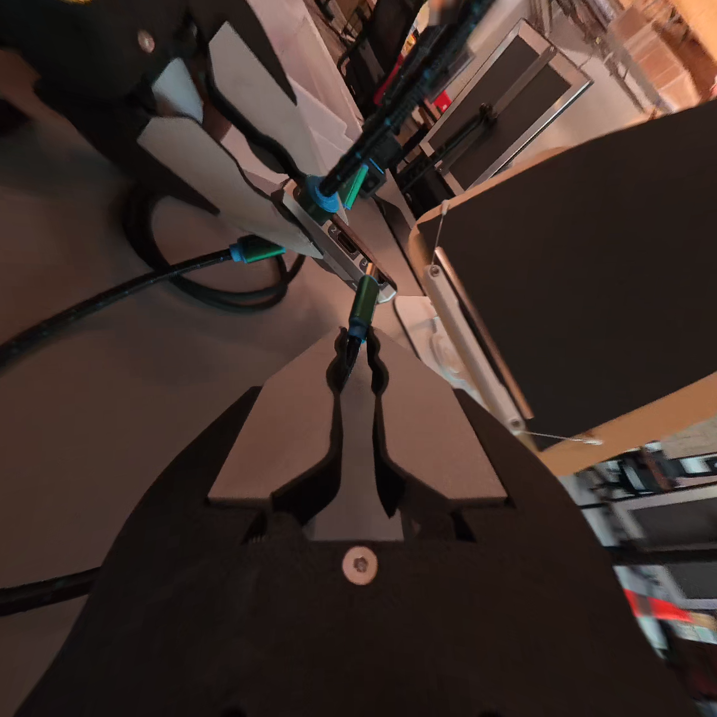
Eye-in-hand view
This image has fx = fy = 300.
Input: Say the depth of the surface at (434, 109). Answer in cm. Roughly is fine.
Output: About 233 cm.
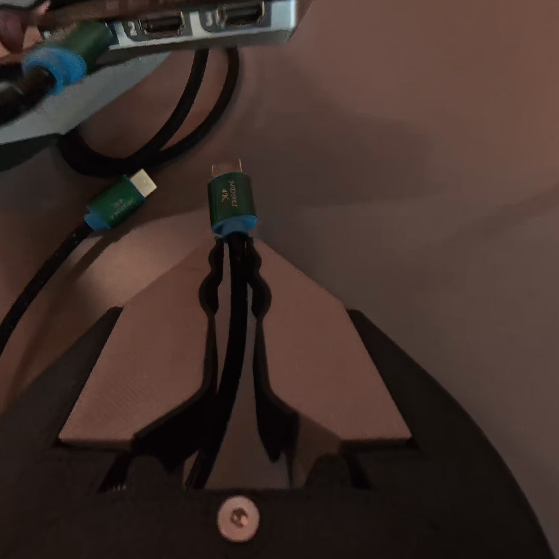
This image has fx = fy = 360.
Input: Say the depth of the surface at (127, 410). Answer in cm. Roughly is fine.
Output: About 7 cm.
